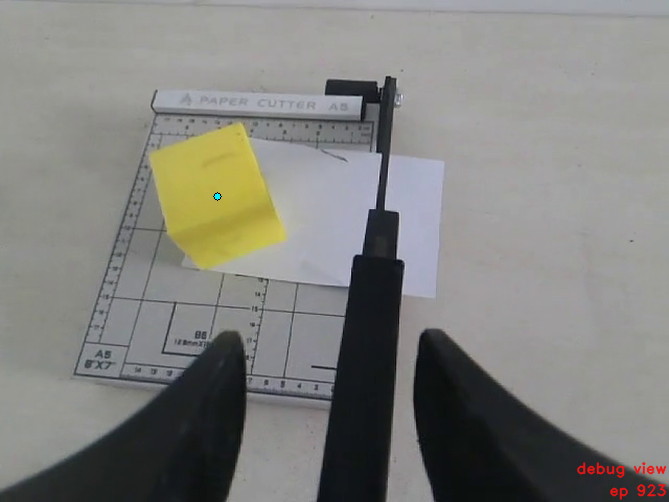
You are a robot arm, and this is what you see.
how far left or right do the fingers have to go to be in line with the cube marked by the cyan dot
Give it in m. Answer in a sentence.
Laterally, the cube marked by the cyan dot lies away from the gripper tips by 0.064 metres to the left.
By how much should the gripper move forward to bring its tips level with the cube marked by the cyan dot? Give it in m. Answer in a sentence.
The gripper's remaining advance to be level with the cube marked by the cyan dot is 0.187 metres.
